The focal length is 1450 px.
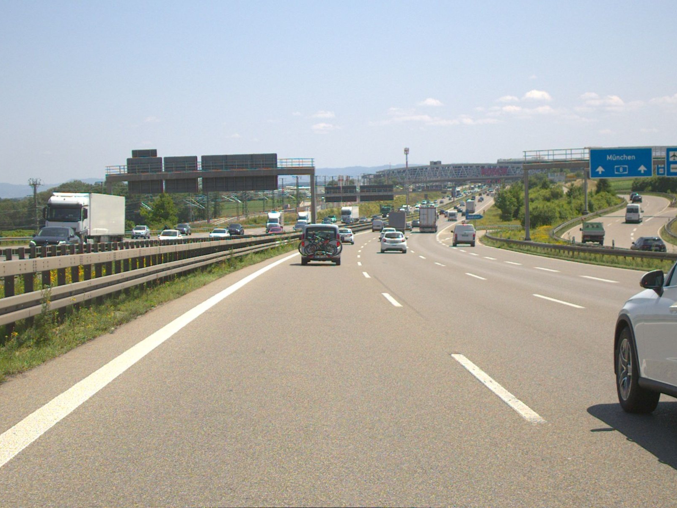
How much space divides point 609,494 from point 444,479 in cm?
103

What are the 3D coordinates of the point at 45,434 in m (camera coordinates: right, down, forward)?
(-2.19, 1.34, 10.84)

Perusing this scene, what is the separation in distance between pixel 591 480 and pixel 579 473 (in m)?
0.19

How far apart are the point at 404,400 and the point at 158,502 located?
541cm

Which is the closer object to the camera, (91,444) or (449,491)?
(449,491)

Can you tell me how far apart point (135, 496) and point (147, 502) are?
0.56ft

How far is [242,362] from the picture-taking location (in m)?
17.0

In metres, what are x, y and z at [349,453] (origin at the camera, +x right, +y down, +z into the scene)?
(0.07, 1.38, 10.07)

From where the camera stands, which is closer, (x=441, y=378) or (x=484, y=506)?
(x=484, y=506)

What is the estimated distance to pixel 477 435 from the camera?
436 inches

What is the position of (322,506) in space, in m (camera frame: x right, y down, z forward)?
(-0.09, 1.41, 8.16)

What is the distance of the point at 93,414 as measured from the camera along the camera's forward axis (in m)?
12.1

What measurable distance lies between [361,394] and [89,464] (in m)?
4.72

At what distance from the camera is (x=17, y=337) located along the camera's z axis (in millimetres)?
18846

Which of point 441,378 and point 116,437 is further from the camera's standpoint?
point 441,378

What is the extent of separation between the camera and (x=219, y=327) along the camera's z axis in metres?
23.1

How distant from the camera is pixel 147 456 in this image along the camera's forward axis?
990cm

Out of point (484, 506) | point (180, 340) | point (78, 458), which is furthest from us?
point (180, 340)

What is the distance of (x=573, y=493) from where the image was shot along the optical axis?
8.63 meters

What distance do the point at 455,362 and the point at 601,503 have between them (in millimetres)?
9019

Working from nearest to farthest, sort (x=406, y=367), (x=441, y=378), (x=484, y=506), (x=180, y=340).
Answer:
(x=484, y=506) < (x=441, y=378) < (x=406, y=367) < (x=180, y=340)

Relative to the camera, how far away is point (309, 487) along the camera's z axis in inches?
344

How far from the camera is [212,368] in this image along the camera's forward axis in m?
16.2
